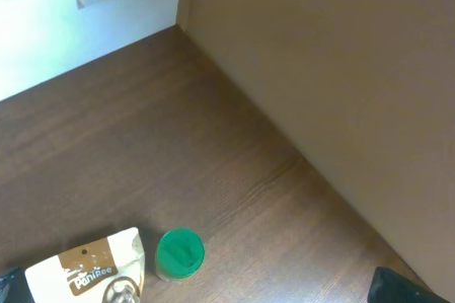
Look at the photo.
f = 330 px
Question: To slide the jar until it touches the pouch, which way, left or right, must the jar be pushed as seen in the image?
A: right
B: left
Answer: B

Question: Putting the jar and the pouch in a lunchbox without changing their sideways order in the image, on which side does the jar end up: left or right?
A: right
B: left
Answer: A

